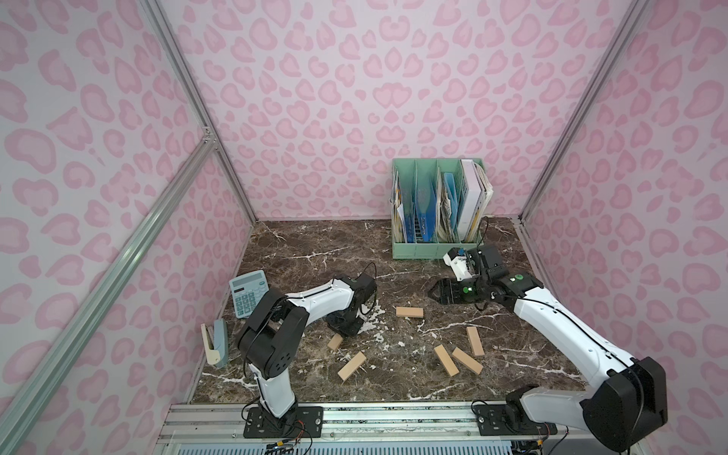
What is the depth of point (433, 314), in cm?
95.0
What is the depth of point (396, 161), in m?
1.049
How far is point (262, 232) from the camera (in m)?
1.196
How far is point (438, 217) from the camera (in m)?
1.015
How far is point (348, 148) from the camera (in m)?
1.026
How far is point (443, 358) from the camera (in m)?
0.850
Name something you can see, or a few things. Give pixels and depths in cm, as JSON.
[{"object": "wooden block right upright", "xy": [475, 341], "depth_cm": 88.4}, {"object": "wooden block", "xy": [444, 355], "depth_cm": 85.3}, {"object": "wooden block slanted right", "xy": [461, 355], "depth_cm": 85.2}, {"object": "clear sleeve printed paper", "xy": [400, 168], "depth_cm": 106.6}, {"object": "blue plastic folders", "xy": [422, 222], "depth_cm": 118.5}, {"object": "wooden block", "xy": [357, 359], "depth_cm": 85.1}]
